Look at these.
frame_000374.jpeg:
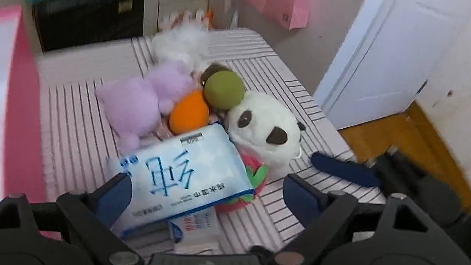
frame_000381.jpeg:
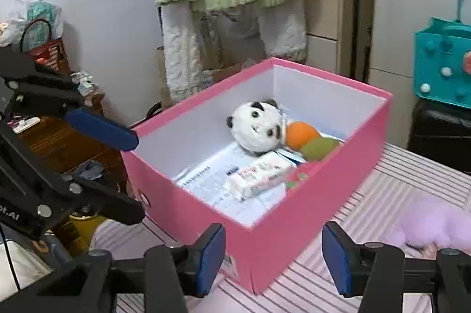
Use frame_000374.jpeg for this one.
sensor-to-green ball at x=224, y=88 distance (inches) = 11
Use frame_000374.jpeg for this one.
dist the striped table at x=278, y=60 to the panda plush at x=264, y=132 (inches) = 9
